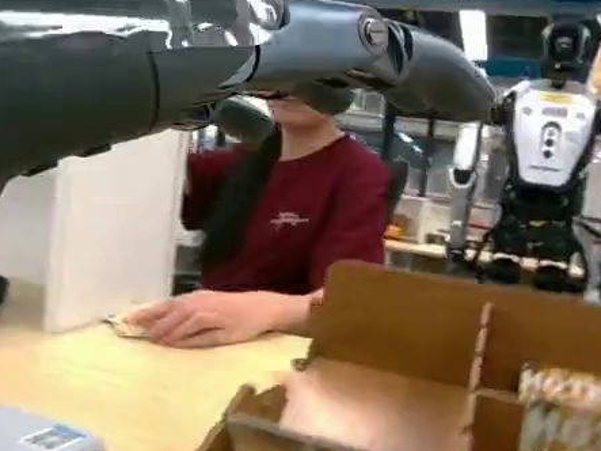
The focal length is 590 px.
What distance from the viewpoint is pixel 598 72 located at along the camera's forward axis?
2.057 meters

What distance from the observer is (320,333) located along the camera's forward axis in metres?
0.344

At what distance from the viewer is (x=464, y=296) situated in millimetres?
322

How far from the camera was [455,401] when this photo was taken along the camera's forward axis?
30.9 cm

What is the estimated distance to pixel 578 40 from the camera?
2063 millimetres

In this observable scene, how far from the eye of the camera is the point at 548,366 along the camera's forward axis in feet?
1.008
